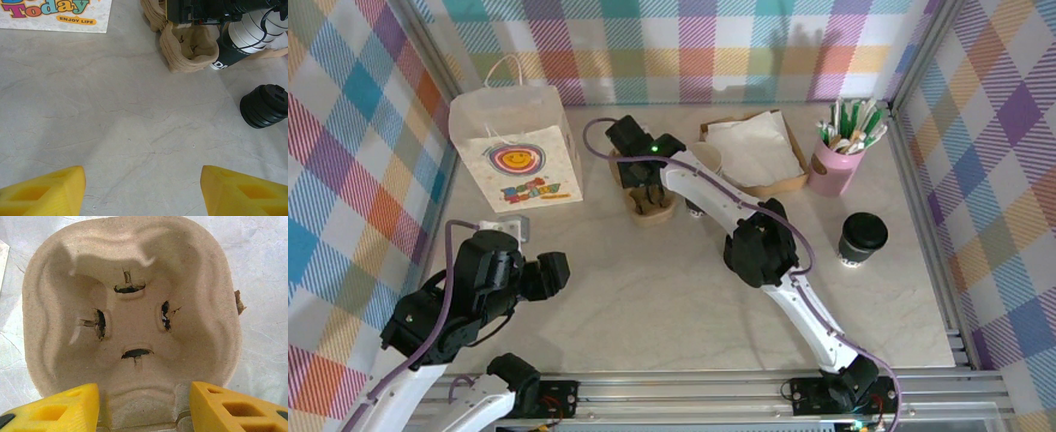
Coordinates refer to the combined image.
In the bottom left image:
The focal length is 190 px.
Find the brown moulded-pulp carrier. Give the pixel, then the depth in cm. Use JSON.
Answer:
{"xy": [133, 278], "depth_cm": 12.5}

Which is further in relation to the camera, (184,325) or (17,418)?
(184,325)

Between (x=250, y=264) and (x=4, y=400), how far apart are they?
10.01 inches

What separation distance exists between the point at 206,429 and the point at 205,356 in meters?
0.036

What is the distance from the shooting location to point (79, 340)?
0.106 meters

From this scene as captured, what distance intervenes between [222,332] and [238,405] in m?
0.034

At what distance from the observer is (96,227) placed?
0.325 ft

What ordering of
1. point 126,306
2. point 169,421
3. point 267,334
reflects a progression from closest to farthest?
point 169,421 < point 126,306 < point 267,334

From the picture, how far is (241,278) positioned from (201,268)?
98 mm

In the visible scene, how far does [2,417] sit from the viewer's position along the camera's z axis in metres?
0.062

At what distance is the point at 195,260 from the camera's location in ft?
0.331

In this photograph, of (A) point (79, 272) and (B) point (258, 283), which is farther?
(B) point (258, 283)

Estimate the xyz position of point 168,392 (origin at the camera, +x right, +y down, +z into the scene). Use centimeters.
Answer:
(1.1, 3.2, 8.9)

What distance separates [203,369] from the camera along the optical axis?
96 mm

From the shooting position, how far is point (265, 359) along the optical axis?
0.165 meters

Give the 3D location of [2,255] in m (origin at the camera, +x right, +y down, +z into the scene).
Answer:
(-0.138, -0.067, 0.181)

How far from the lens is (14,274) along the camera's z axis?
7.04 inches

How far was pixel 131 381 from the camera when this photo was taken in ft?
0.302
